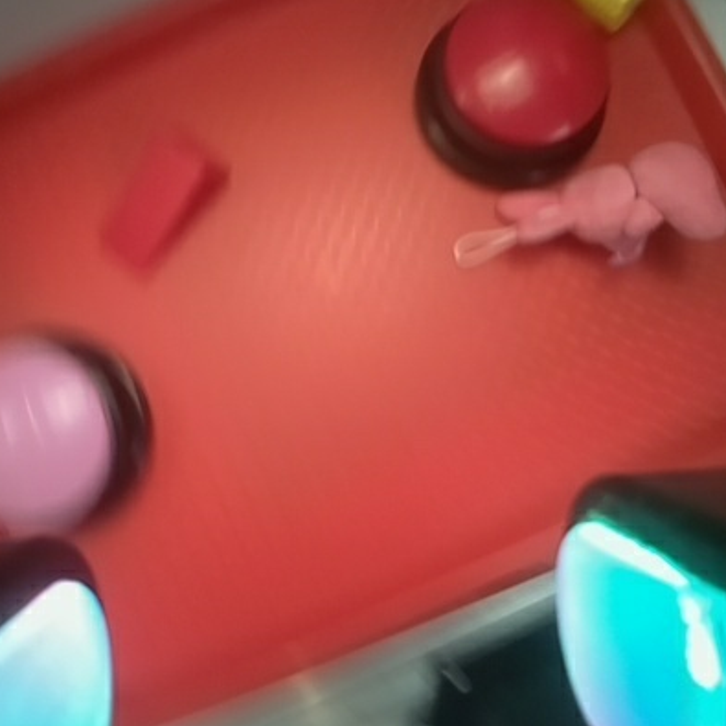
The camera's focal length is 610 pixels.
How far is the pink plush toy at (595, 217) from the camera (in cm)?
25.1
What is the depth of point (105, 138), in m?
0.29
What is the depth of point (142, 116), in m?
0.29
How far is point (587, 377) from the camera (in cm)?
27.4
